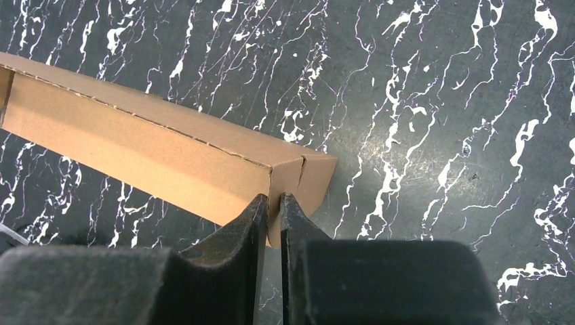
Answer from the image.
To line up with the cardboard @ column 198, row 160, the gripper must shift left.
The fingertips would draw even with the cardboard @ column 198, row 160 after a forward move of 4.3cm.
